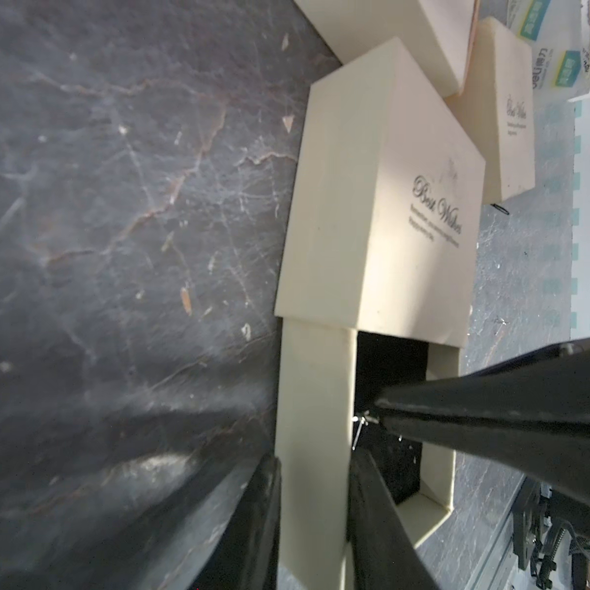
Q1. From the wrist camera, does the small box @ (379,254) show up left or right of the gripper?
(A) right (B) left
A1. (A) right

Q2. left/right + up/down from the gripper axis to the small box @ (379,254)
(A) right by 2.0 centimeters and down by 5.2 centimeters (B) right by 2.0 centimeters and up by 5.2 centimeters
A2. (B) right by 2.0 centimeters and up by 5.2 centimeters

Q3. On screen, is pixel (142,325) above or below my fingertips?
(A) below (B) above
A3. (B) above

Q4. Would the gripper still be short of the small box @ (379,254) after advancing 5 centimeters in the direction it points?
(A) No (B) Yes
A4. (A) No

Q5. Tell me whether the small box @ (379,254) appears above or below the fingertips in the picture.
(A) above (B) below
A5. (A) above

